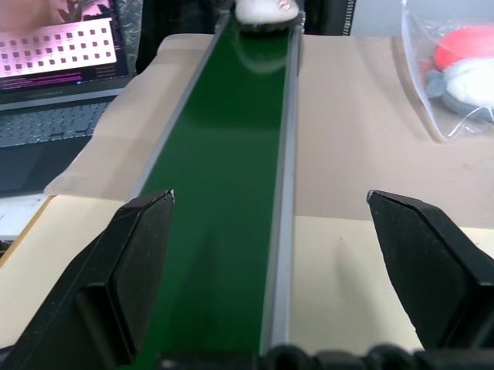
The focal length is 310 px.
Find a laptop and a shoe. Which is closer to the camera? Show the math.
Laptop: at (64, 68), depth ~ 51.9 cm
Shoe: at (261, 15), depth ~ 34.5 cm
Comparison: 34.5 < 51.9
Closer to the camera: shoe
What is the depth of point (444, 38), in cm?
38.0
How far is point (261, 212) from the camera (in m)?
0.155
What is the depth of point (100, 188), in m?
0.270
